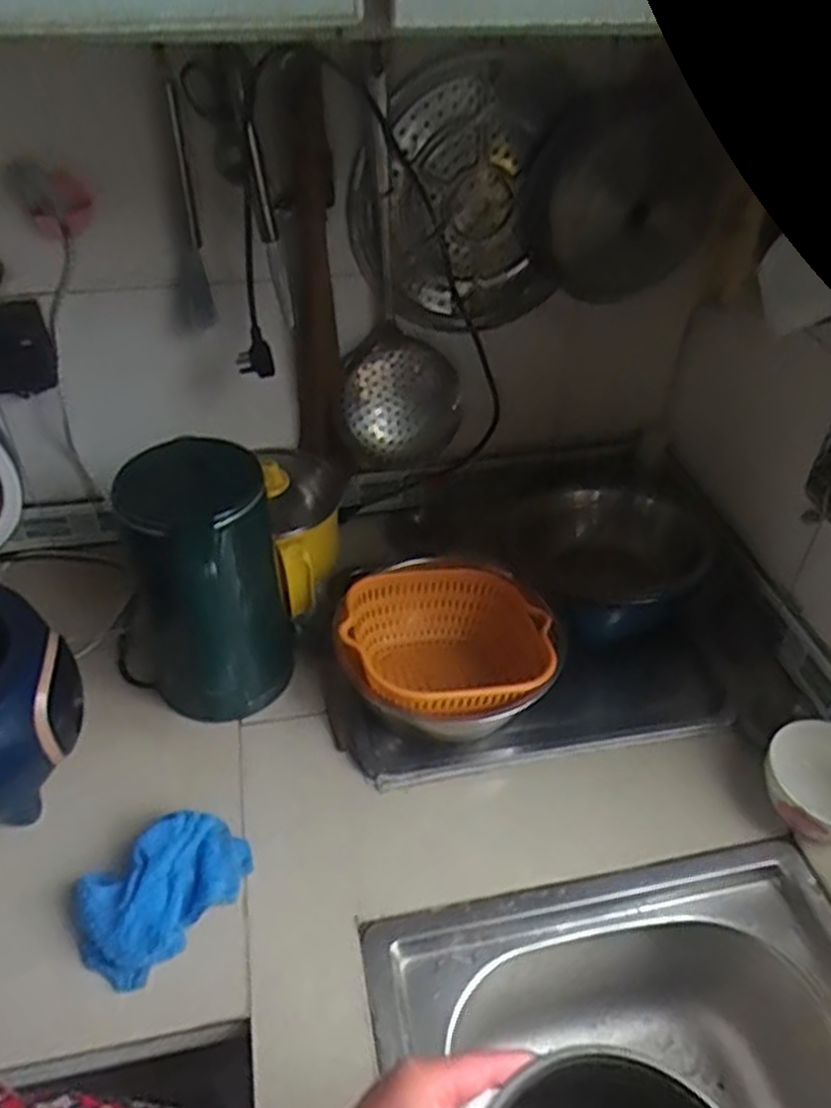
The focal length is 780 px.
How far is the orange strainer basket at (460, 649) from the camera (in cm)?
78.4
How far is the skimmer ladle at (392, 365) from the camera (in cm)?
79.2
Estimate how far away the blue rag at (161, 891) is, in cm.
62.6
